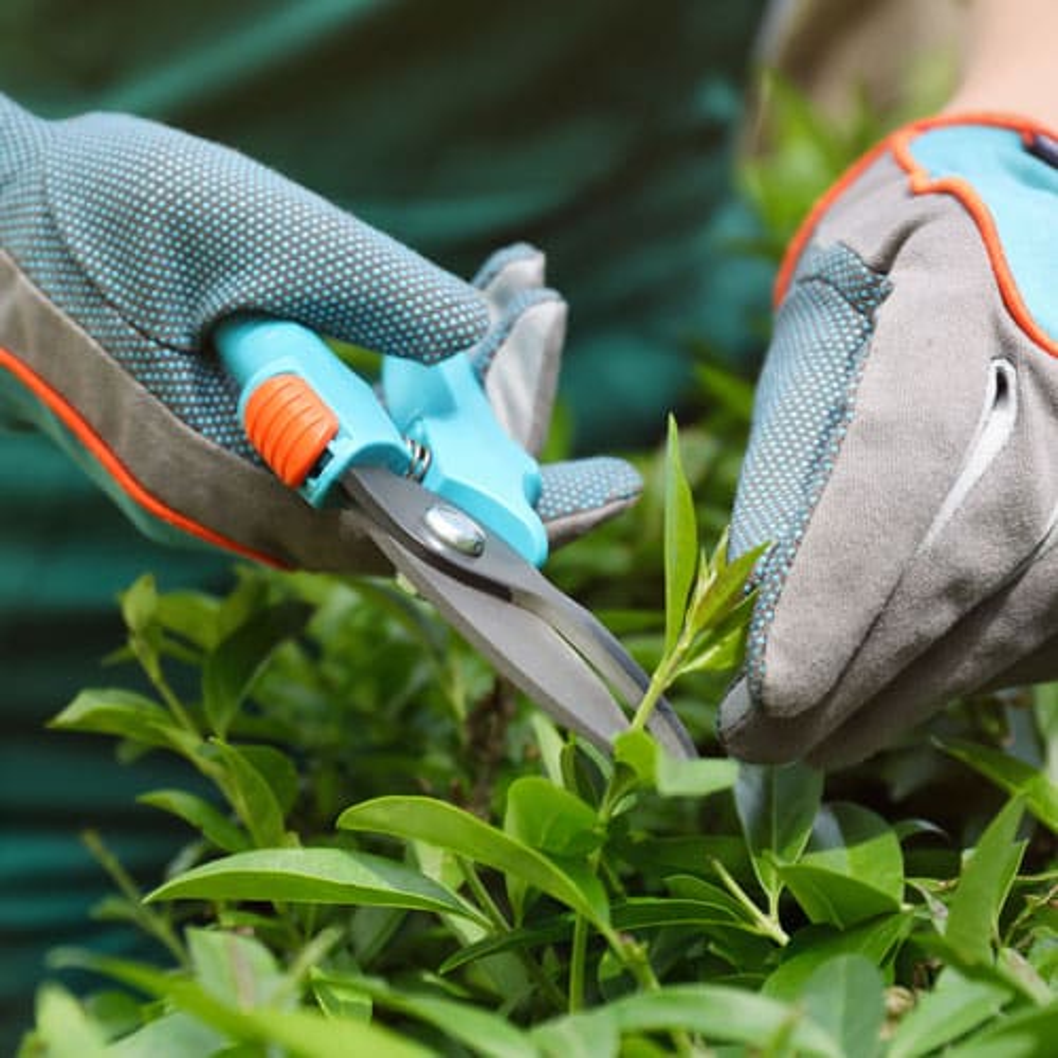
(1) For my lab report, what is the width of the metal shear blade at column 513, row 614? In millimetres, please. Return JSON.
Solution: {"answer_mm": 20}
(2) ok so the metal shear blade at column 513, row 614 or the green leaf at column 316, row 879, which is the big one
Return JSON.
Solution: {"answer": "metal shear blade"}
(3) Give me the range from the camera to the metal shear blade at column 513, row 614. In millimetres, please. Return JSON.
Solution: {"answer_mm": 435}
